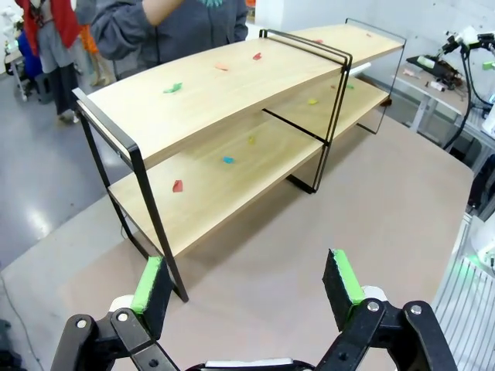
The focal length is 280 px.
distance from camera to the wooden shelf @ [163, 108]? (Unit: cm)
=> The wooden shelf @ [163, 108] sits about 32cm away.
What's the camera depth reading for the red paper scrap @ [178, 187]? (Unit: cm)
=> Approximately 48cm.
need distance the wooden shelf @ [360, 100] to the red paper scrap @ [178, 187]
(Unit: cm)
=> 57cm
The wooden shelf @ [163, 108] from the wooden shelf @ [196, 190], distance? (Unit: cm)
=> That's roughly 19cm.
